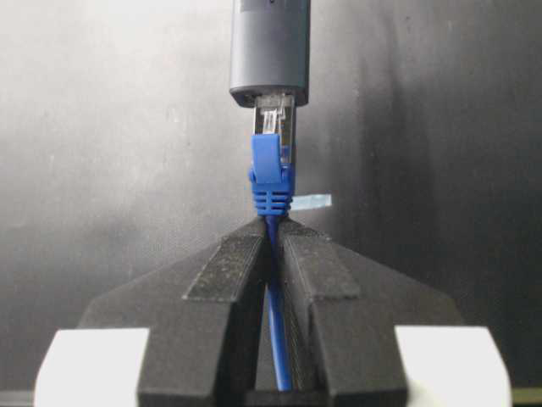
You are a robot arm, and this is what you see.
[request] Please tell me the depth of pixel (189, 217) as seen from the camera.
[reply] 23.3 cm
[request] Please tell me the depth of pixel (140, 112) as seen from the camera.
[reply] 25.3 cm
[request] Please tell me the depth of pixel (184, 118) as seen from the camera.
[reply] 24.9 cm
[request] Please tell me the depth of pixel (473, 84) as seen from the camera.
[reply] 23.2 cm
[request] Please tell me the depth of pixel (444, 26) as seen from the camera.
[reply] 23.8 cm
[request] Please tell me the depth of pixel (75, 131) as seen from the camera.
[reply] 25.4 cm
